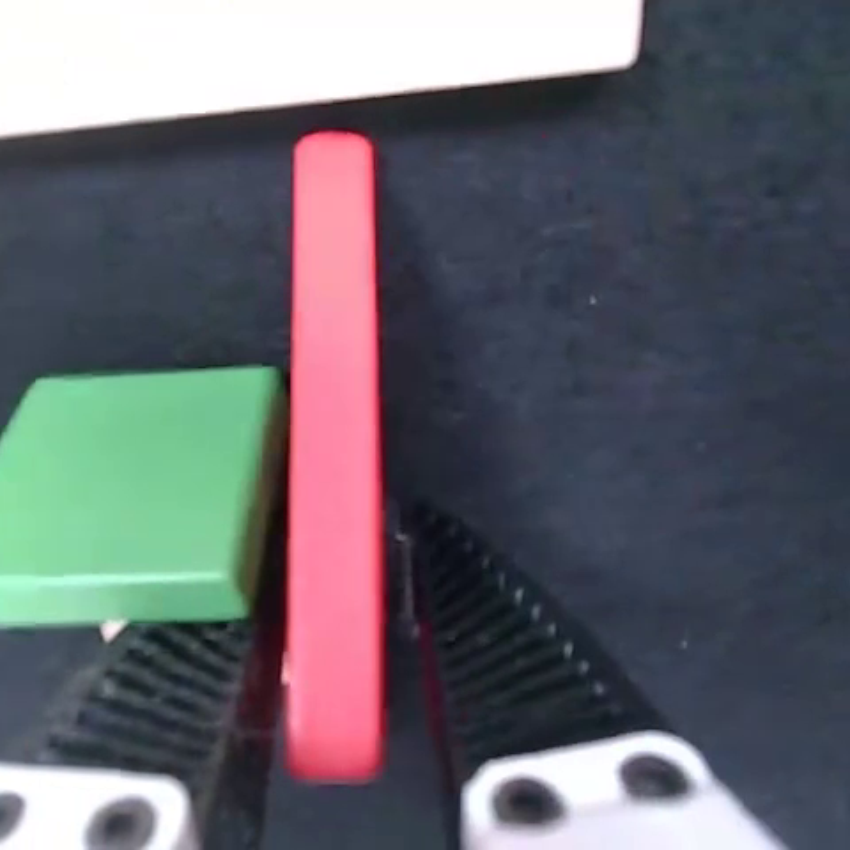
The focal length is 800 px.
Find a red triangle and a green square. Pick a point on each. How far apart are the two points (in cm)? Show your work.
Red triangle: at (333, 443), depth ≈ 9.2 cm
Green square: at (103, 496), depth ≈ 9.3 cm
Offset in the image plane ≈ 2.7 cm
Depth offset = 9.3 - 9.2 = 0.1 cm
Distance = sqrt(offset in the image plane^2 + depth offset^2) = sqrt(2.7^2 + 0.1^2) = 2.7 cm
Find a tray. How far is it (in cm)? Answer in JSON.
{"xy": [227, 54], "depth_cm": 8.6}
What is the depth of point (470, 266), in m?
0.101
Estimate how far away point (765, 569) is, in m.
0.122
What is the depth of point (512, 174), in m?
0.096
